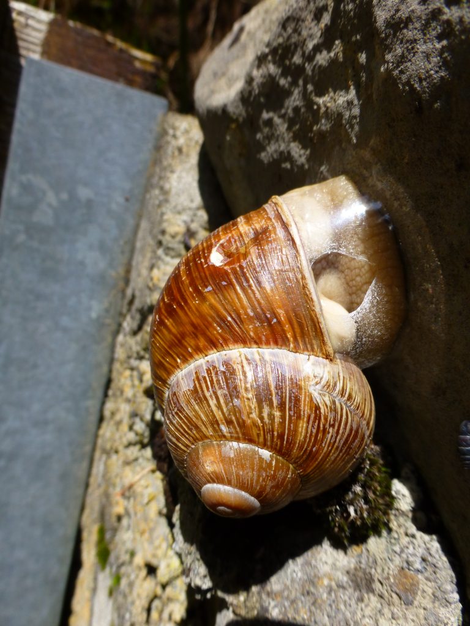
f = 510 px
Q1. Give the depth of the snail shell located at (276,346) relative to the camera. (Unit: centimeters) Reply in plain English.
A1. The depth is 6.4 centimeters.

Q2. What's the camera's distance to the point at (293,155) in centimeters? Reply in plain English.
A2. It's about 8.4 centimeters away.

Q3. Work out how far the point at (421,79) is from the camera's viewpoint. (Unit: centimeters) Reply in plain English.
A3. I'd say 5.7 centimeters.

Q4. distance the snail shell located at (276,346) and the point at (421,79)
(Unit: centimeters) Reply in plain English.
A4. Estimated: 3.5 centimeters.

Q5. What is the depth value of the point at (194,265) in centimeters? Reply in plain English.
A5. Depth: 6.7 centimeters.

